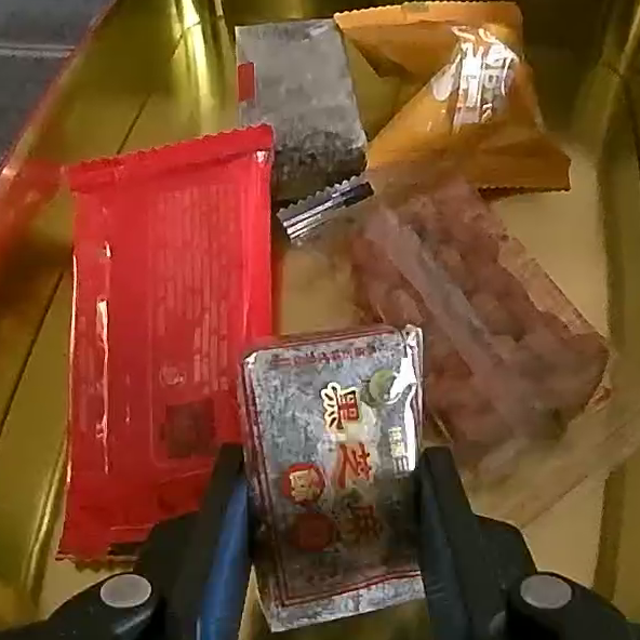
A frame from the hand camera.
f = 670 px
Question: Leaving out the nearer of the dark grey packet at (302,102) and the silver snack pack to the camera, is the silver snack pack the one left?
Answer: no

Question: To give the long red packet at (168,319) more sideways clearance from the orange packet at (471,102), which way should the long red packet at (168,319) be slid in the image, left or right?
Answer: left

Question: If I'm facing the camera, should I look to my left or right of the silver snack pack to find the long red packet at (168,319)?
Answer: right

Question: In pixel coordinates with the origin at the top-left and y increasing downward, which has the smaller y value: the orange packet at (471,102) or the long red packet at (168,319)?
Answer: the orange packet

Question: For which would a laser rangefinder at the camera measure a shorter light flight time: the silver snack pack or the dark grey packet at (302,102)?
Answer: the silver snack pack

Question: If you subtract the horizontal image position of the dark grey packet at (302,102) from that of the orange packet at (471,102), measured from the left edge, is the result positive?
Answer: yes

